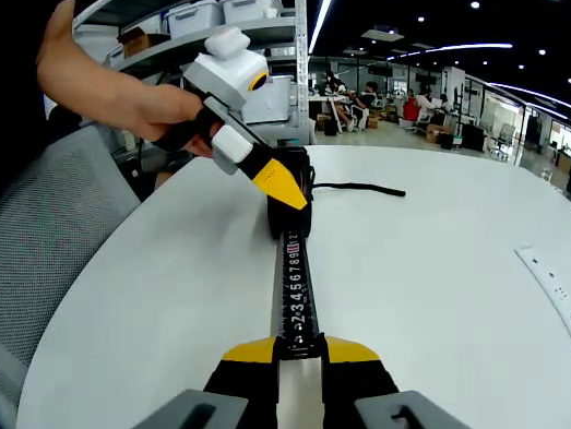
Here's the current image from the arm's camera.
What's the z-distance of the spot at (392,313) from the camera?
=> 151 mm, roughly.
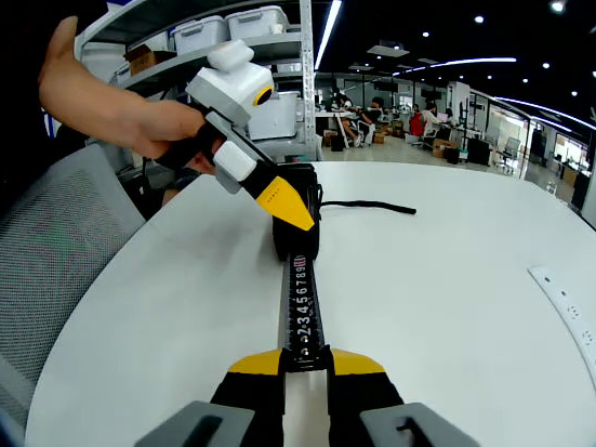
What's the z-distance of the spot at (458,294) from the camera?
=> 165 mm, roughly.
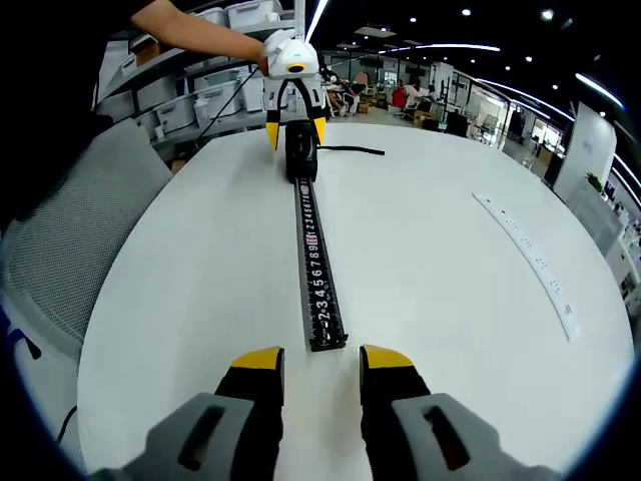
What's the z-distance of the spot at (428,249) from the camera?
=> 205 mm, roughly.
